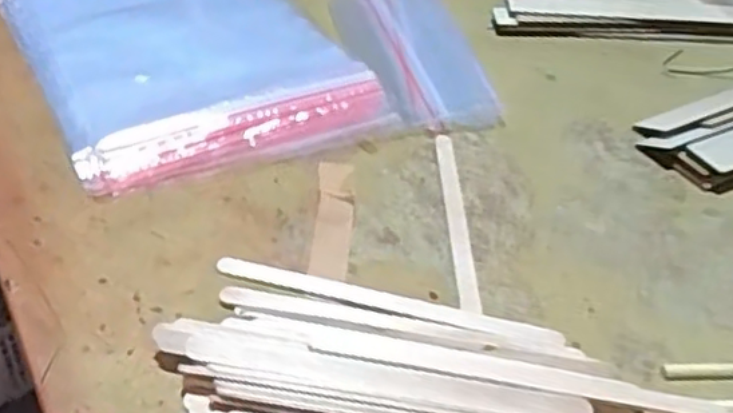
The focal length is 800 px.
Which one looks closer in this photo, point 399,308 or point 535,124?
point 399,308

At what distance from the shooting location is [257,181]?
0.436 metres

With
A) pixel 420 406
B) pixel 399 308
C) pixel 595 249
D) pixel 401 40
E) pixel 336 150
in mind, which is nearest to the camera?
pixel 420 406

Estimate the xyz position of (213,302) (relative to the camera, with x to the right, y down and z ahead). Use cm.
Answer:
(-7.1, 4.4, 36.9)

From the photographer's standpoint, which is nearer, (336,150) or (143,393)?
(143,393)

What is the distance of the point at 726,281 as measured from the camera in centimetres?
40.4

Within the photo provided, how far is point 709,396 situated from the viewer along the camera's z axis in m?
0.350

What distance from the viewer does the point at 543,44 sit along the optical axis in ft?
1.853

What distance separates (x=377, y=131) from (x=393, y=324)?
14.3 centimetres

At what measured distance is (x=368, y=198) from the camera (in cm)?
42.9

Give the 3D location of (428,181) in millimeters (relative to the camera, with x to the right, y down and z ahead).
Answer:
(33, -14, 445)

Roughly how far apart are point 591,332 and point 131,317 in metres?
0.205

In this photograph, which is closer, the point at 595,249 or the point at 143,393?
the point at 143,393

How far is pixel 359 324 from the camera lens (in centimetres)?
35.8

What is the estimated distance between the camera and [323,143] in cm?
45.7

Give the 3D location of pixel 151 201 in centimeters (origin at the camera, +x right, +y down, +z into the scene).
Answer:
(-11.4, -0.3, 41.5)

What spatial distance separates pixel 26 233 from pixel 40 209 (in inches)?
0.71

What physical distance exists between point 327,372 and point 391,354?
0.093ft

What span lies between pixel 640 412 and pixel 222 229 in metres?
0.203

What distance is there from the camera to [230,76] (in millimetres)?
495

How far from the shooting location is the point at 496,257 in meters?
0.407

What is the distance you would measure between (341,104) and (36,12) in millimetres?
252

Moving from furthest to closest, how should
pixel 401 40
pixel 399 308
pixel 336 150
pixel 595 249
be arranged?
pixel 401 40 > pixel 336 150 > pixel 595 249 > pixel 399 308
